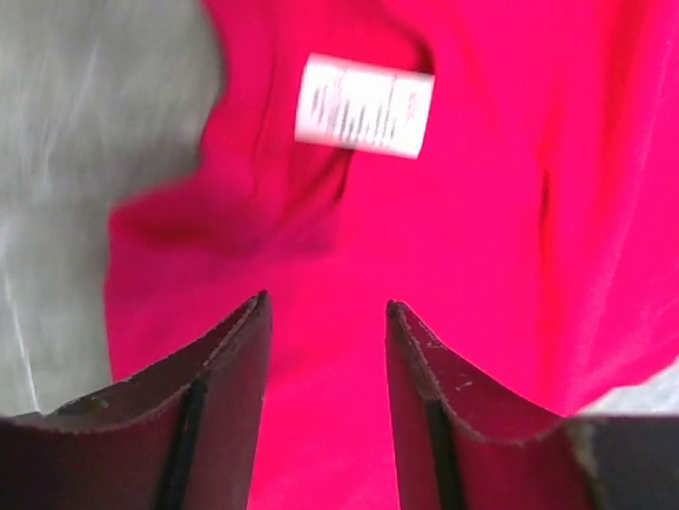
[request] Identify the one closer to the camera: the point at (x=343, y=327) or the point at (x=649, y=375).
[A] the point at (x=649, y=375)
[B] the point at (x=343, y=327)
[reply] B
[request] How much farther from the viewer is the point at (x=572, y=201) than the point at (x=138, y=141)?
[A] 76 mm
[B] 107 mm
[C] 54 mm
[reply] B
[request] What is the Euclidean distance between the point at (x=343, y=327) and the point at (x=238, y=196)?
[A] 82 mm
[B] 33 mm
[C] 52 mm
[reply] A
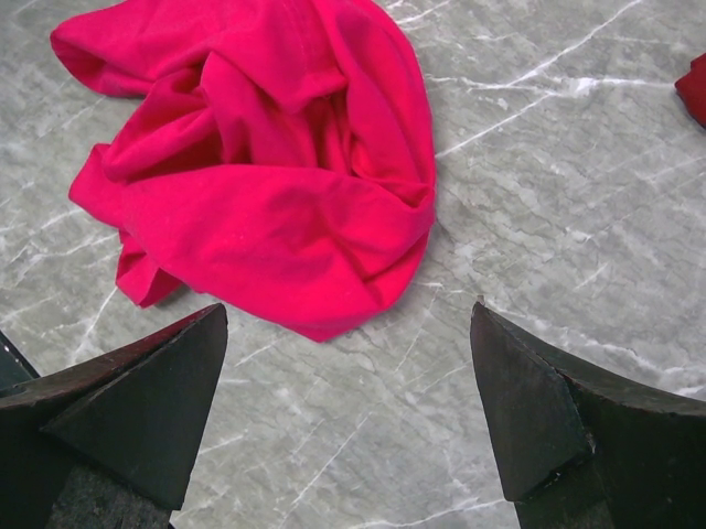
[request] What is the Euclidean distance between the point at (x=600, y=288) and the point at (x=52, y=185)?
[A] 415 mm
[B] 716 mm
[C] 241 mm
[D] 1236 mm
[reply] A
